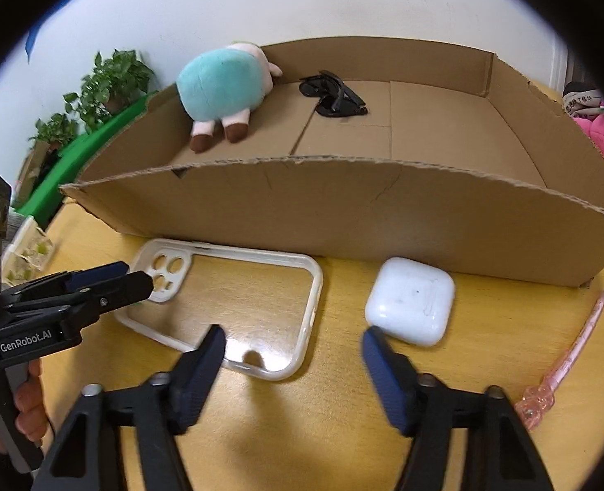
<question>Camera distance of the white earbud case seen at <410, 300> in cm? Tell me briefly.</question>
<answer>Maybe 10.8 cm.</answer>
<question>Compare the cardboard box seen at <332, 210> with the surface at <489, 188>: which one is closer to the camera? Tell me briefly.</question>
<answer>Going with the surface at <489, 188>.</answer>
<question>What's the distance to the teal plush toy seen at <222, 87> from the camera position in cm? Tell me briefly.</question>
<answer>It's about 21.6 cm away.</answer>
